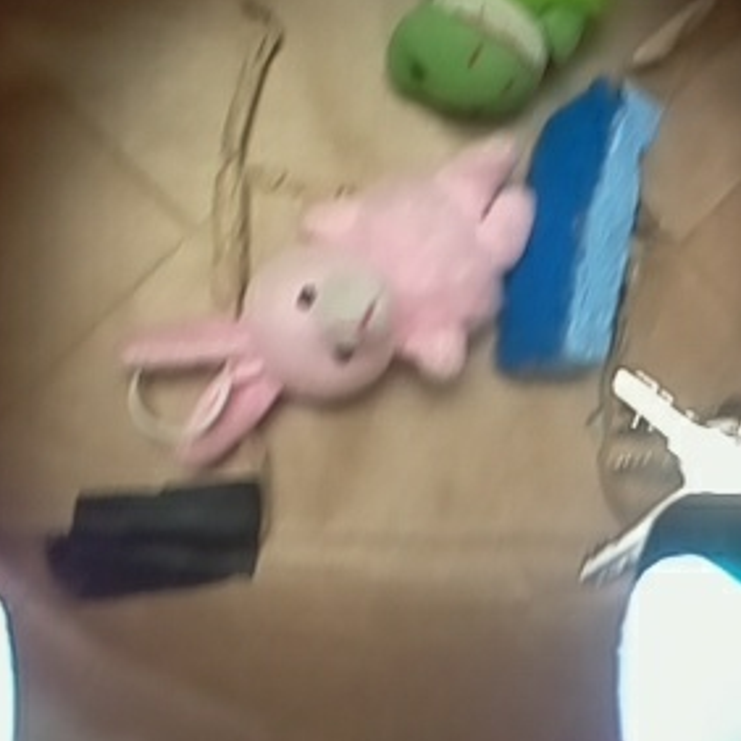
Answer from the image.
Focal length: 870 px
Picture-wise, does getting the silver keys to the pink bunny require moving it down or up? Answer: up
Is the blue sponge located up or down from the silver keys, as seen in the picture? Answer: up
Taking the silver keys as the fixed target, in which direction, right or left, must the pink bunny travel within the frame? Answer: right
in this photo, which way does the silver keys have to slide to end up at the blue sponge: right or left? Answer: left
